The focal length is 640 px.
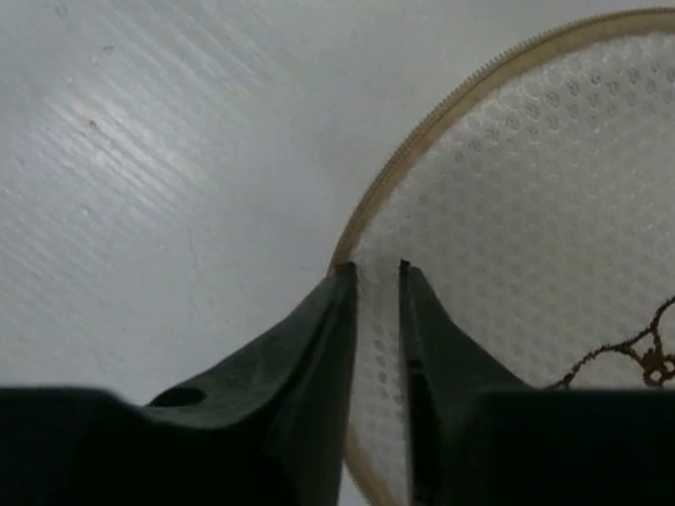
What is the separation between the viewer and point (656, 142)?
5.50 inches

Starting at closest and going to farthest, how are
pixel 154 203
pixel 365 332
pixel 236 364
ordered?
pixel 236 364 → pixel 365 332 → pixel 154 203

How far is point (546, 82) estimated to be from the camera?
13.8cm

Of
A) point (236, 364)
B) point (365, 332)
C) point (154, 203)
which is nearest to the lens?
point (236, 364)

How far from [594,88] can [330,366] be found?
0.087 m

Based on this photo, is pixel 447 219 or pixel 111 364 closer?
pixel 447 219

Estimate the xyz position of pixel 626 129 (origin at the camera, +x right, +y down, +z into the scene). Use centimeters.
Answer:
(6.6, -2.8, 13.9)

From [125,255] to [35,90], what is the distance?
49 mm

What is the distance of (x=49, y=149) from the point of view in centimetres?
17.5

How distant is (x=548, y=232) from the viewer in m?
0.149

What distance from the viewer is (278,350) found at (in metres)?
0.096

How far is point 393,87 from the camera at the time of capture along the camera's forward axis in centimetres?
17.0

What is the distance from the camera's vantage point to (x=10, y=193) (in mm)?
178

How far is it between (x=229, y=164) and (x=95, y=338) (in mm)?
63

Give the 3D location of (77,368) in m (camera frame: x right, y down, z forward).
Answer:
(-0.073, 0.032, 0.191)

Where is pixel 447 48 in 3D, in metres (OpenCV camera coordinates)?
(0.030, -0.055, 0.168)

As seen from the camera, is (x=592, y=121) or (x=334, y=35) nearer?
(x=592, y=121)

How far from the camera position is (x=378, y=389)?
0.516ft

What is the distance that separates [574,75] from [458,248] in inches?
1.87

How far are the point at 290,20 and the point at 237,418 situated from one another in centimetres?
12.7

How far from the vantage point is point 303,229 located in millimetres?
181

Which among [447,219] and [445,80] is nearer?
[447,219]

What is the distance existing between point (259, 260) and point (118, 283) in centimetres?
3.9
